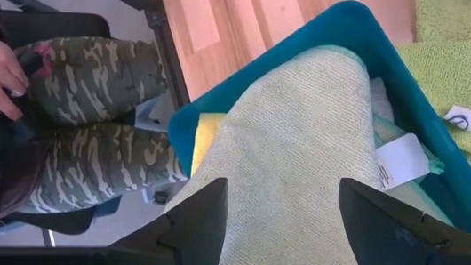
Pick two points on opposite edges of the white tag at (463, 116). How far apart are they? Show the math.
Real span ≈ 1.6 cm
Opposite edges: (459, 128), (466, 108)
Apparent span = √((466 − 459)² + (128 − 108)²) = 21 px
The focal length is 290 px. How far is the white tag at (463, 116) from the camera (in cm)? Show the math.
Depth = focal length × real span / apparent span = 290 × 1.6 / 21 = 22.1 cm
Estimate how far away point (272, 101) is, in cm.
21.7
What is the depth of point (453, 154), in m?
0.184
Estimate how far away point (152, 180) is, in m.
0.712
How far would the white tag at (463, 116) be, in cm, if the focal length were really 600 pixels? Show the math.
Depth = focal length × real span / apparent span = 600 × 1.6 / 21 = 45.7 cm
